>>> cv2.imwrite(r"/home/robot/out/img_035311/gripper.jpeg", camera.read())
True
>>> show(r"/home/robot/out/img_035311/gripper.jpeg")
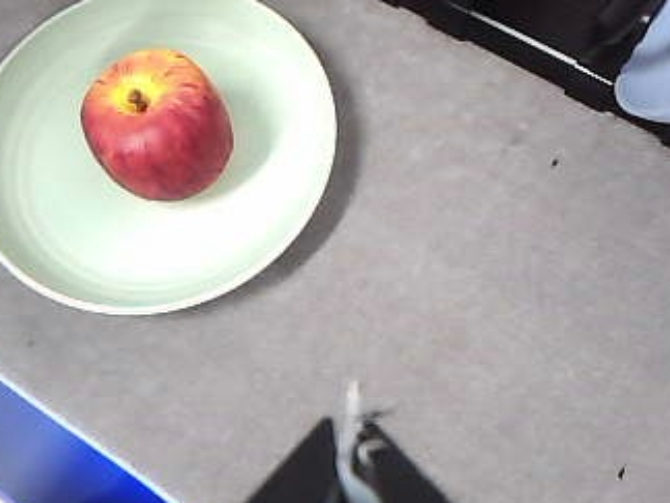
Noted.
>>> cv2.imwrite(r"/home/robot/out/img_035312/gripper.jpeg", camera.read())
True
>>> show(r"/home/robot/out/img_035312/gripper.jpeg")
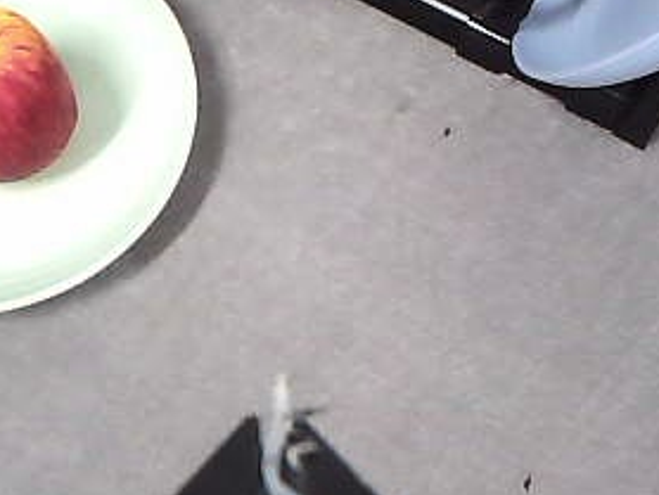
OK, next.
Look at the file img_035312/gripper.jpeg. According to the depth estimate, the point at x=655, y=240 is 0.488 meters from the camera.
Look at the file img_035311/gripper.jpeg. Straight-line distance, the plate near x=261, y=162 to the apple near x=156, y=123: 0.077 meters.
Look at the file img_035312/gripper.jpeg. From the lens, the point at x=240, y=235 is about 0.486 meters away.
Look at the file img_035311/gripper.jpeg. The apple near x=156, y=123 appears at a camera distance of 0.449 meters.
